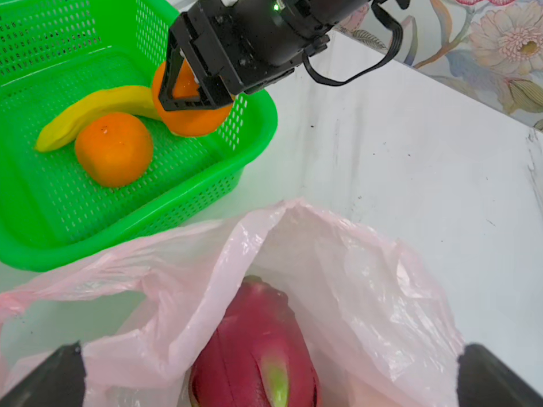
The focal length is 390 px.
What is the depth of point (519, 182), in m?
0.48
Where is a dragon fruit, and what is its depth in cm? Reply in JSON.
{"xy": [251, 379], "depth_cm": 24.7}
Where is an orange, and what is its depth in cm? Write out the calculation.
Pixel: (114, 147)
Edges: (87, 171), (145, 127)
Size in the image = √((145 − 87)² + (171 − 127)²) = 73 px
Physical size ≈ 7.2 cm
Distance = focal length × physical size ÷ size in the image = 390 × 7.2 ÷ 73 = 38.5 cm
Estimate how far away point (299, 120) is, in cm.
51.7
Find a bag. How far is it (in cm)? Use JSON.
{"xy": [370, 307], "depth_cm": 24.2}
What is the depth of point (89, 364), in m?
0.16
